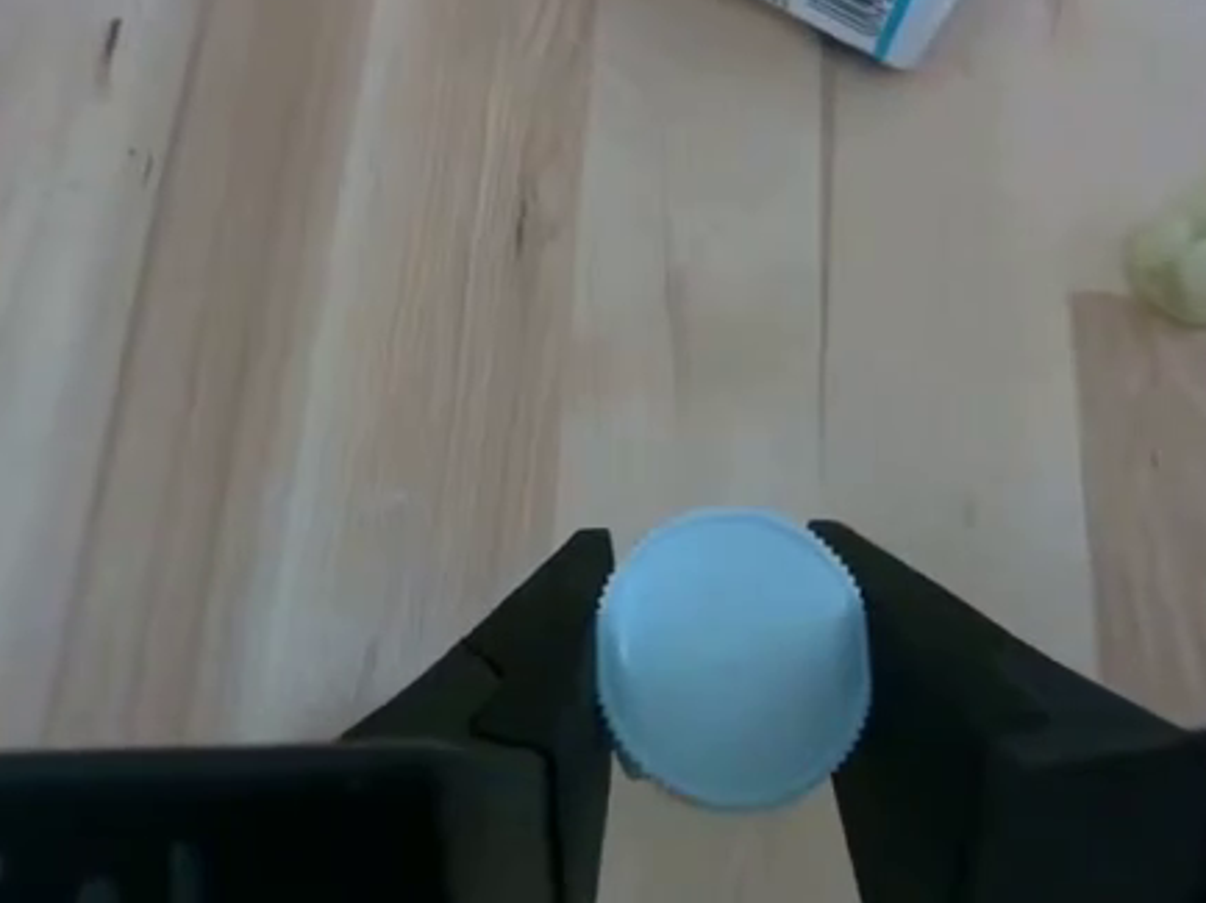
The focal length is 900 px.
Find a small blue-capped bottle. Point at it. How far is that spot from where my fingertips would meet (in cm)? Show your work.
Where the fingertips would meet: pixel (700, 573), depth: about 11.0 cm
Small blue-capped bottle: pixel (732, 657), depth: about 8.0 cm
Ahead = object depth - fingertip depth = 8.0 - 11.0 = -3.0 cm
Right of the fingertips: about 0.0 cm
Down from the fingertips: about 0.3 cm
Distance = sqrt(ahead^2 + right^2 + down^2) = sqrt((-3.0)^2 + 0.0^2 + 0.3^2) = 3.0 cm
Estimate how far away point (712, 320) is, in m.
0.16
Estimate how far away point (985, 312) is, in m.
0.16
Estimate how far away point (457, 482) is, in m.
0.15
